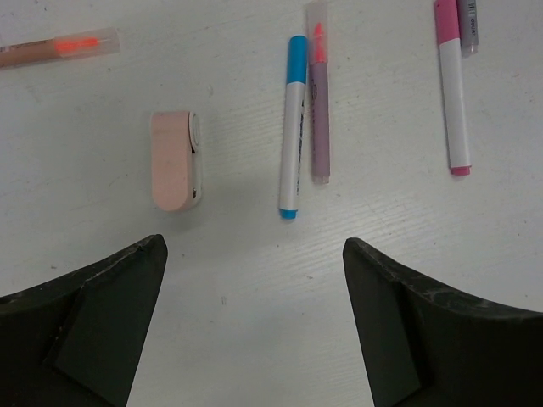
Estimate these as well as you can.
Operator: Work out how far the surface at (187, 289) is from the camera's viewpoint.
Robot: 24.6 cm.
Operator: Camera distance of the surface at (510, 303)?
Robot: 25.5 cm.
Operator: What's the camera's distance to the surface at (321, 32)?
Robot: 22.0 cm.
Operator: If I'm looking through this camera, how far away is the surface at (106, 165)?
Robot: 23.3 cm.
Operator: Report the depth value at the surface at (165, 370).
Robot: 25.4 cm.
